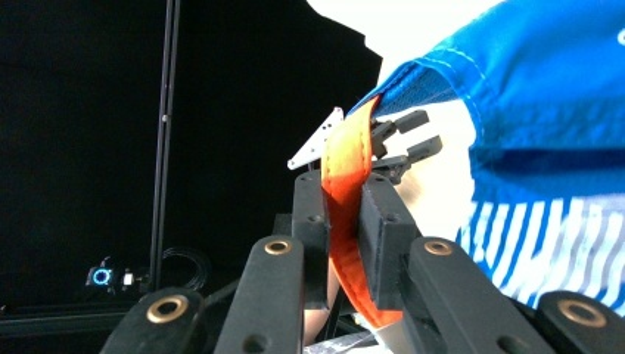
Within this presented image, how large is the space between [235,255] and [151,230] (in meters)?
0.324

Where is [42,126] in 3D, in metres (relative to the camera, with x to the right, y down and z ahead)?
(-0.818, -0.153, 0.963)

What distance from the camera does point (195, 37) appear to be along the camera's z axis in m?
1.026

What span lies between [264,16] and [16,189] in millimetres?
957

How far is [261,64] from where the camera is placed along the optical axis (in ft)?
3.673

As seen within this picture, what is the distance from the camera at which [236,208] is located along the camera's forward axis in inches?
48.16

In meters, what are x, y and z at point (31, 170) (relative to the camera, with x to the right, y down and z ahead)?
(-0.869, -0.019, 0.986)

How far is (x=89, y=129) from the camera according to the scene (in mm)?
1005

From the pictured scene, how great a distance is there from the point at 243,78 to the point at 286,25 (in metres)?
0.239

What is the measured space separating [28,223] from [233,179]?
25.90 inches

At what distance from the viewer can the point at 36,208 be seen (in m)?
1.018

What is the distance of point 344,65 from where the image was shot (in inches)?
47.75

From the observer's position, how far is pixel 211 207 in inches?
46.92

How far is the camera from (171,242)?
1.178m

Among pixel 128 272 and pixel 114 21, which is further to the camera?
pixel 128 272

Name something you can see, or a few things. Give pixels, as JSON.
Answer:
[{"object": "blue cloth", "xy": [544, 95]}]

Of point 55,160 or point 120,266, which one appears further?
point 120,266
